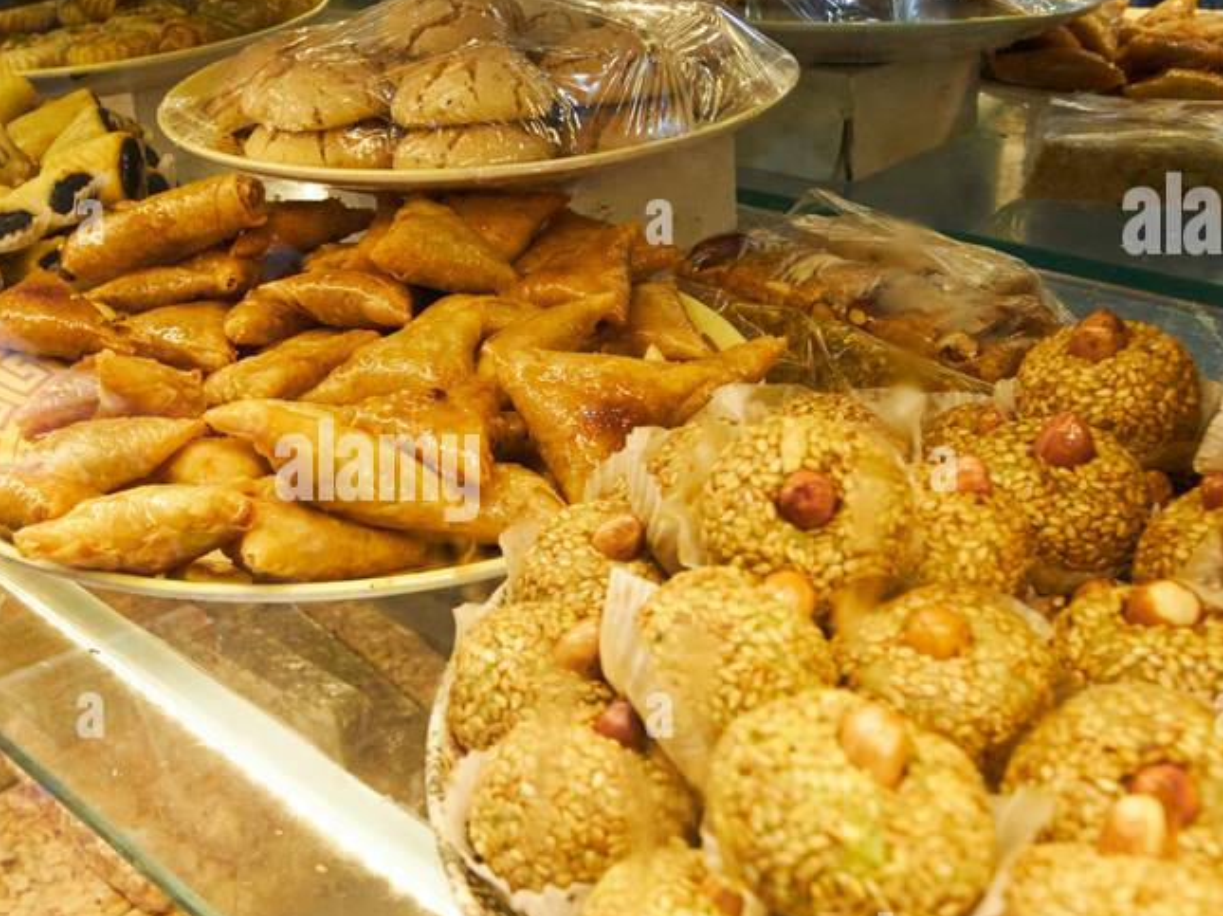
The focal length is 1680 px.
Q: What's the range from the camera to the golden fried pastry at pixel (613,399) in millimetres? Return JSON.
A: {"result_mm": 442}
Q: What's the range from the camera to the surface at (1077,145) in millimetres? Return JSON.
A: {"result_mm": 521}
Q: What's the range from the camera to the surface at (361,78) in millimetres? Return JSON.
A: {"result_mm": 533}
